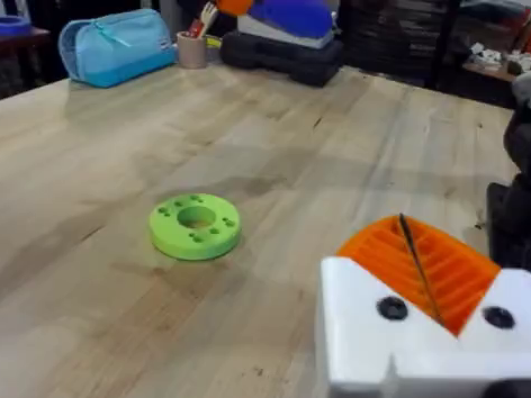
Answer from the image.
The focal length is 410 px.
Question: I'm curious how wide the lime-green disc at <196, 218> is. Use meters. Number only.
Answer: 0.086

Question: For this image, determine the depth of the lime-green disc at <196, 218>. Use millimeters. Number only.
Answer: 432

